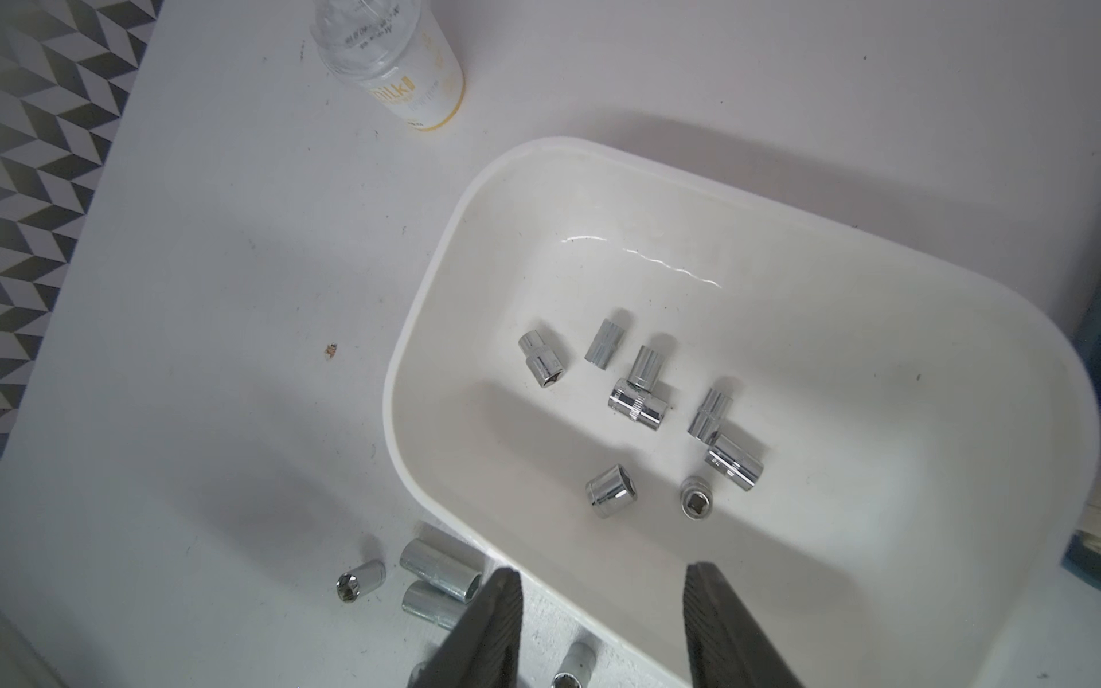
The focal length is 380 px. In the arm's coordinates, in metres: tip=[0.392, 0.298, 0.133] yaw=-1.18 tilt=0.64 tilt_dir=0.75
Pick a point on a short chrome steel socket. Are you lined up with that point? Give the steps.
Short chrome steel socket: pixel (545, 364)
Where the gripper would land, going straight down: (631, 487)
Offset right in the image ≈ -0.046 m
Offset up in the image ≈ 0.061 m
Image right, in the arm's axes = (cos(yaw), sin(yaw)) = (cos(-1.18), sin(-1.18)) = (0.381, -0.925)
Image up, in the arm's axes = (-sin(yaw), cos(yaw)) = (0.925, 0.381)
Move = offset right × image right + offset up × image up = -0.046 × (0.381, -0.925) + 0.061 × (0.925, 0.381) = (0.039, 0.066) m
Target = tip + move = (0.392, 0.298) + (0.039, 0.066) = (0.431, 0.364) m
Length of the move = √(0.039² + 0.066²) = 0.077 m
Lined up (within 0.02 m)? 0.077 ≥ 0.02, so no
